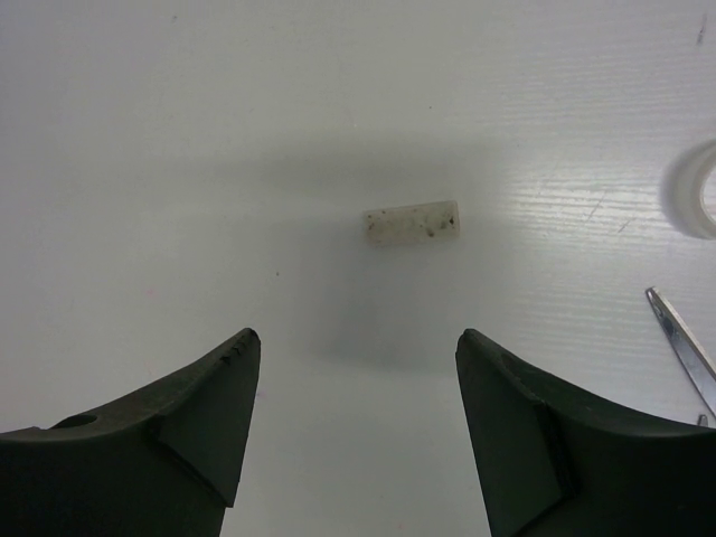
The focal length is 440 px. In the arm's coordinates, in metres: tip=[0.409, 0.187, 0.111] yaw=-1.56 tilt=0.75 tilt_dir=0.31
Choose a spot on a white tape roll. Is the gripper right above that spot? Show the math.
White tape roll: at (689, 181)
Going straight down, the gripper lands at: (412, 284)
Error right in the picture ~ 0.142 m
Error up in the picture ~ 0.057 m
Picture right, in the arm's axes = (cos(yaw), sin(yaw)) = (cos(-1.56), sin(-1.56)) = (0.011, -1.000)
Picture up, in the arm's axes = (-sin(yaw), cos(yaw)) = (1.000, 0.011)
Move = error right * picture right + error up * picture up = 0.142 * (0.011, -1.000) + 0.057 * (1.000, 0.011) = (0.059, -0.141) m
New position = tip + move = (0.409, 0.187) + (0.059, -0.141) = (0.468, 0.046) m
Distance to move = sqrt(0.059**2 + (-0.141)**2) = 0.153 m
Lined up (within 0.02 m)? 0.153 >= 0.02, so no
